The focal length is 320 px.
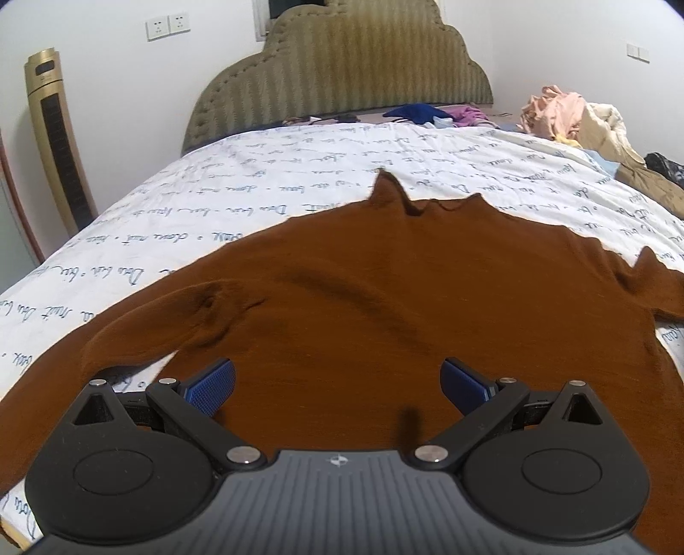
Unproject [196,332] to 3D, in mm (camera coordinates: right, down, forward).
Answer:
(-105, 35, 219)

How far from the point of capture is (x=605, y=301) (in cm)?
22.6

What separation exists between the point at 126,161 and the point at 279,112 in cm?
66.3

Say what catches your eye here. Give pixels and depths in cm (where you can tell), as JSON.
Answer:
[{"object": "padded olive headboard", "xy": [342, 72], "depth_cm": 124.7}, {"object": "brown knit sweater", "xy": [384, 290], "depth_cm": 25.2}, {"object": "white printed bedspread", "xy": [256, 192], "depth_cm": 44.1}, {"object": "gold tower fan", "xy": [56, 141]}]

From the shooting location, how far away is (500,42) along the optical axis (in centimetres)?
163.8

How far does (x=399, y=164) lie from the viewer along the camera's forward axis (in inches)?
20.88

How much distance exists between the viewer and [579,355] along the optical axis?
0.616 ft

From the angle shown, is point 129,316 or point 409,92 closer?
point 129,316

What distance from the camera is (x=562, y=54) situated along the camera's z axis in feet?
4.346

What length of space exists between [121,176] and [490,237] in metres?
1.260

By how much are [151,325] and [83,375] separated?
0.072 meters

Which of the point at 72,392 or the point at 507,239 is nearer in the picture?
the point at 72,392

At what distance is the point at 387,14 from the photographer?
1181 mm

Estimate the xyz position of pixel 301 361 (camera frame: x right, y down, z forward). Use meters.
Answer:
(-0.024, 0.050, 0.206)

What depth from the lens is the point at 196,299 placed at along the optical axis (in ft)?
0.806

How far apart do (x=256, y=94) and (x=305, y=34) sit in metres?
0.358

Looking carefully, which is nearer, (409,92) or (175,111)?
(175,111)

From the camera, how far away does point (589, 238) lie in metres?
0.309
